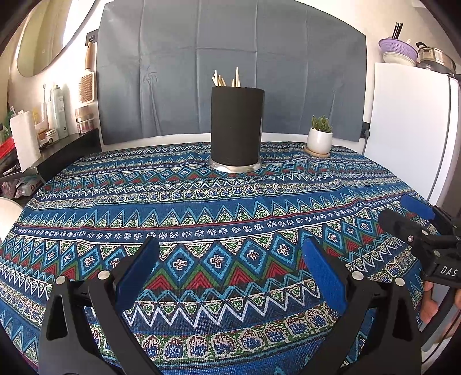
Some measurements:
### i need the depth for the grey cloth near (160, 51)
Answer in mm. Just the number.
433

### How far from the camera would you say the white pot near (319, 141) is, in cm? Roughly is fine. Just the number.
45

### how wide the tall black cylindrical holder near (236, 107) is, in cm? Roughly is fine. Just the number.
10

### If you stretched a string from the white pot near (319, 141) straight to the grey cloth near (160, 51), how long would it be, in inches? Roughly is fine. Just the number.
23

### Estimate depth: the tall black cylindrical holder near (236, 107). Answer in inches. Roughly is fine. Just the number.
12

